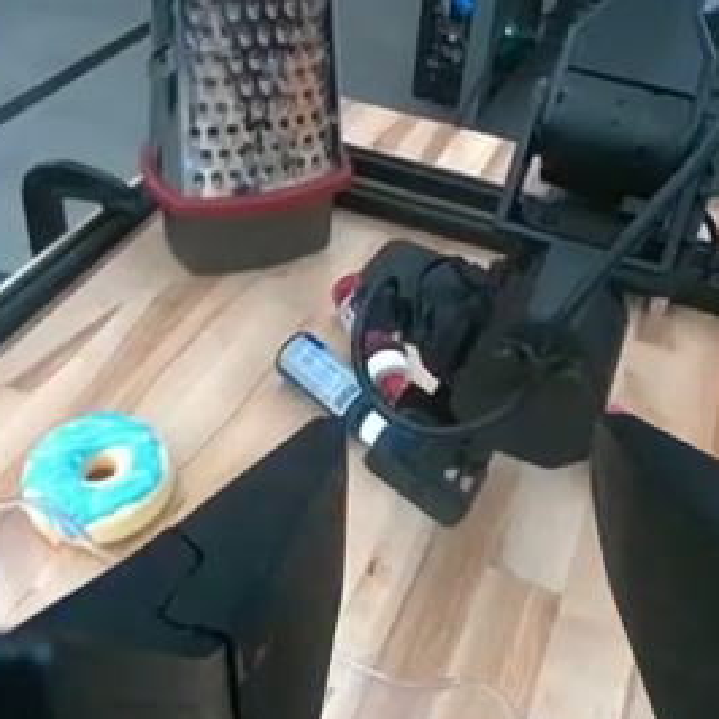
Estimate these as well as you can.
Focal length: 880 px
* **the donut located at <98, 471> grip opening:** 3.0 inches.
* **the donut located at <98, 471> z-depth:** 19.7 inches.
